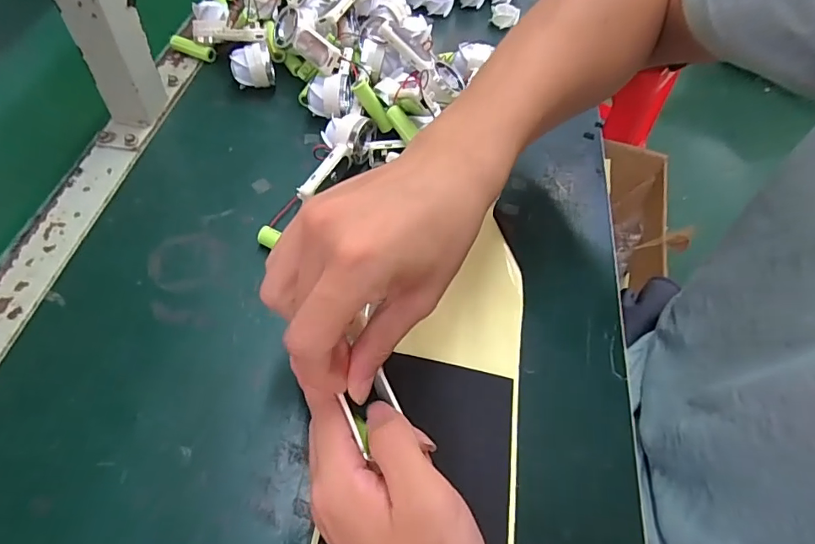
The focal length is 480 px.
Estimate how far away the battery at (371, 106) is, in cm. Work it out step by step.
Opposite edges: (356, 81), (389, 131)
Physical size ~ 5.2 cm
Size in the image = sqrt((389 - 356)**2 + (131 - 81)**2) = 60 px
Depth = focal length * physical size / size in the image = 480 * 5.2 / 60 = 41.6 cm
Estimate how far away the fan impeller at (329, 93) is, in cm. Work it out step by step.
Opposite edges: (328, 75), (328, 120)
Physical size ~ 4.0 cm
Size in the image = 120 - 75 = 45 px
Depth = focal length * physical size / size in the image = 480 * 4.0 / 45 = 42.7 cm
